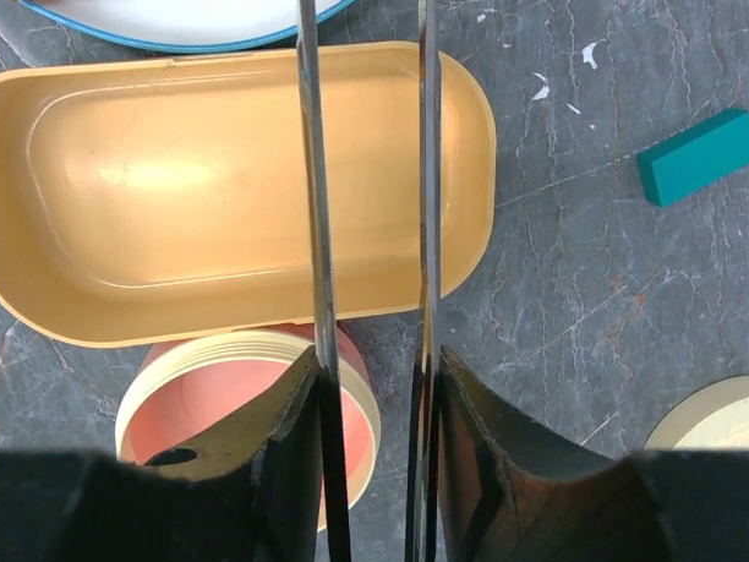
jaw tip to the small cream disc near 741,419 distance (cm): 29.8
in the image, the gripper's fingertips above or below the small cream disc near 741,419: above
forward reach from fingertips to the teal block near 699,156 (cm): 12.3
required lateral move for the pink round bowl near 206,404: left
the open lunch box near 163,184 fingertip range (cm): 13.2
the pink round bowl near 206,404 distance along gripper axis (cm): 4.8
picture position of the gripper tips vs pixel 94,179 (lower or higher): lower
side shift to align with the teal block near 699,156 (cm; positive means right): 14.7
